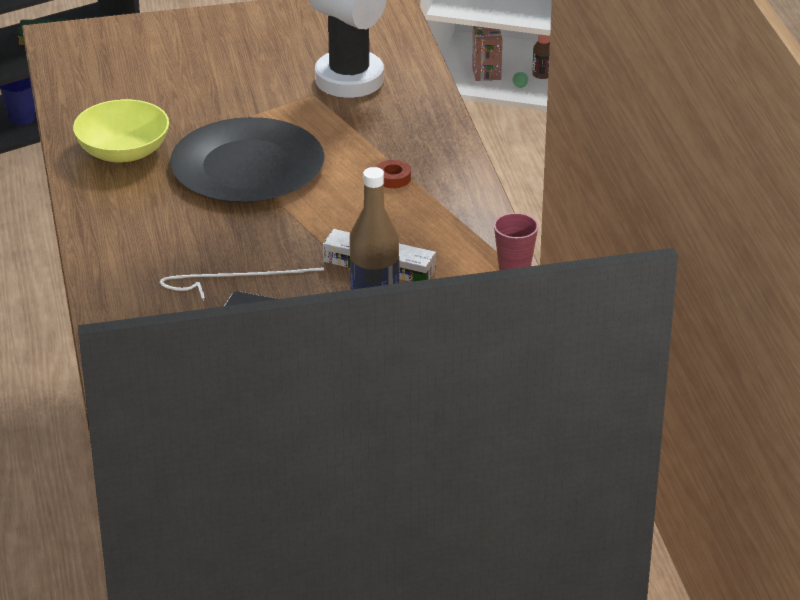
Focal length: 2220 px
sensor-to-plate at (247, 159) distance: 389 cm
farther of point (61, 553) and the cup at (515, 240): Point (61, 553)
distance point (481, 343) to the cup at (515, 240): 64 cm
